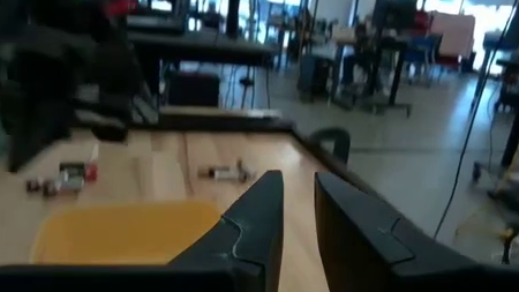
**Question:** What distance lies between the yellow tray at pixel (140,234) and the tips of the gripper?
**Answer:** 30.6 cm

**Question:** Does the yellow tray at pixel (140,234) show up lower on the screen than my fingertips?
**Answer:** yes

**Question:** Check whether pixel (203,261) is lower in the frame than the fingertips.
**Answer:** yes

